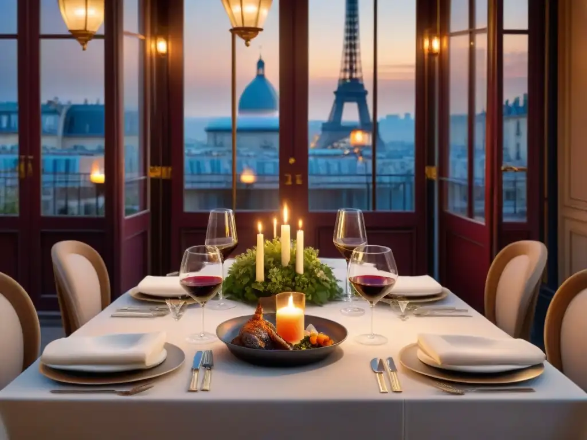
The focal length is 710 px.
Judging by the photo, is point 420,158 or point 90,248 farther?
point 420,158

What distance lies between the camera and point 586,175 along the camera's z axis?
369cm

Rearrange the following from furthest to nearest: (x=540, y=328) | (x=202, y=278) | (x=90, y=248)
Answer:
1. (x=540, y=328)
2. (x=90, y=248)
3. (x=202, y=278)

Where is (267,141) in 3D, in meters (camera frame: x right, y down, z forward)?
(-0.16, -0.50, 4.51)

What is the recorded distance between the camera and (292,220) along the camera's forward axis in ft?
14.6

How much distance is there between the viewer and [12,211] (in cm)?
430

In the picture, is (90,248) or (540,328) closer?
(90,248)

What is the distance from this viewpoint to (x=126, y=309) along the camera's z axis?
1936 millimetres

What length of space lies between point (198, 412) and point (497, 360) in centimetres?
56

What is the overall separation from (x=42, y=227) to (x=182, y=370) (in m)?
3.15

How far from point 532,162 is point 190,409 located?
2.97 meters

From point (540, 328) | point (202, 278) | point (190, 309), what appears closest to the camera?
point (202, 278)

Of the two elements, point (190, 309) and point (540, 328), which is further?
point (540, 328)

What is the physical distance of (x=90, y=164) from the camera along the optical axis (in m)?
4.27

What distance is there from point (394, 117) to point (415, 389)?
3367 millimetres

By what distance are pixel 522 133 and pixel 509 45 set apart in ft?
1.53

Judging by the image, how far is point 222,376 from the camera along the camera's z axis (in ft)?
4.49

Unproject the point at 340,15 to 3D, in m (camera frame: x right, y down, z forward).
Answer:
(0.30, -1.28, 4.45)

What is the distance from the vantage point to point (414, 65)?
446 centimetres

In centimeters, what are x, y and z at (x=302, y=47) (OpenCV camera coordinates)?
(6, -108, 444)

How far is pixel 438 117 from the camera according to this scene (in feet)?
14.5

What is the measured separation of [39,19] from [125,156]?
97 centimetres

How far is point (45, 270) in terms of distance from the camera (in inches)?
169
